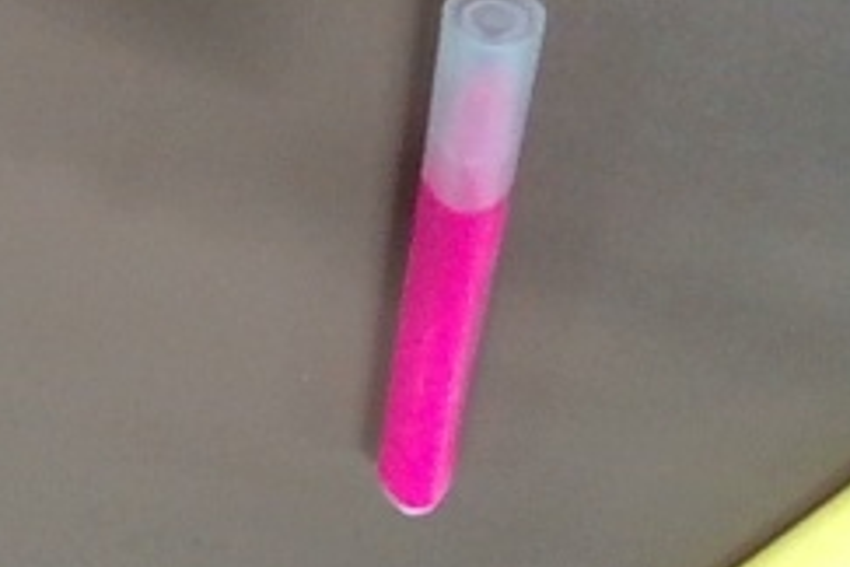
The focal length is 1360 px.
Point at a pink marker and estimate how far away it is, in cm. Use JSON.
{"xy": [494, 26], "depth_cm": 20.3}
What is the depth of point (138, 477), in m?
0.30
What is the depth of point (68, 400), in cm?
28.2
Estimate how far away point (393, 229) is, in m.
0.24
